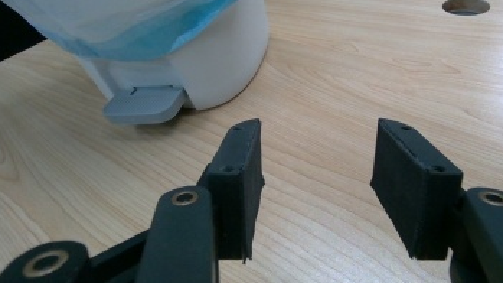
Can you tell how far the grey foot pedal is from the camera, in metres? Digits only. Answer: 0.262
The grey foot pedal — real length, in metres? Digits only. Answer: 0.068
